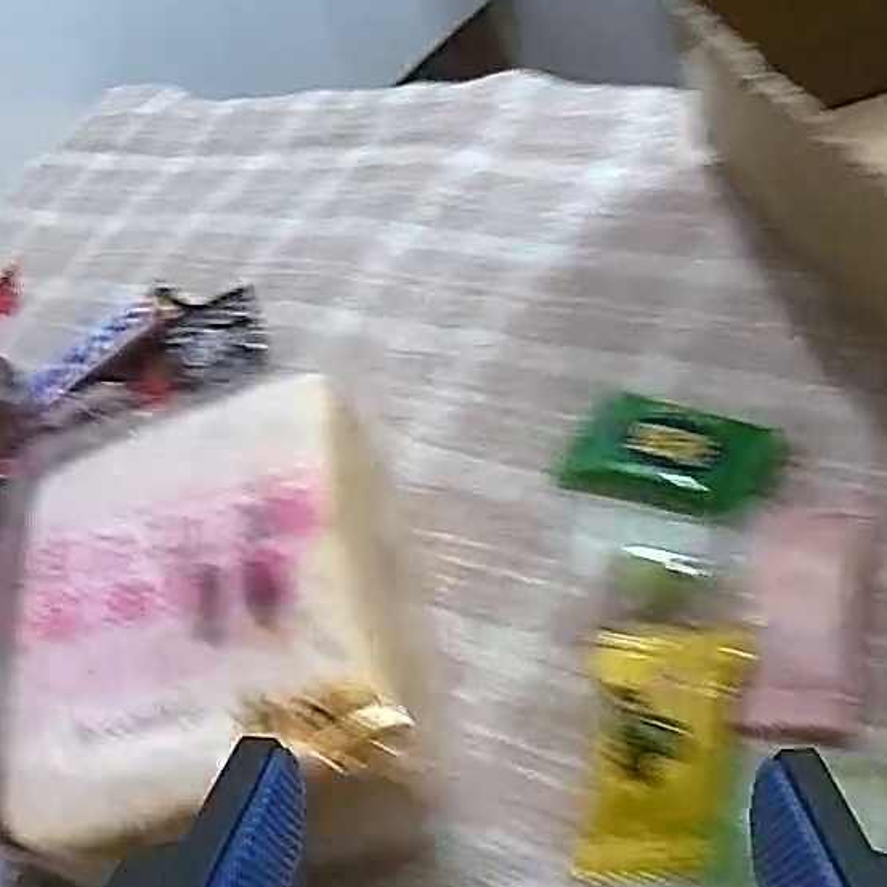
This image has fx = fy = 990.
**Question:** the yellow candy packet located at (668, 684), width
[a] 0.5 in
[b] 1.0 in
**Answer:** [b]

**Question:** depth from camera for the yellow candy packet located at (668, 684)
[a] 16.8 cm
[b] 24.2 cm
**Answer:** [a]

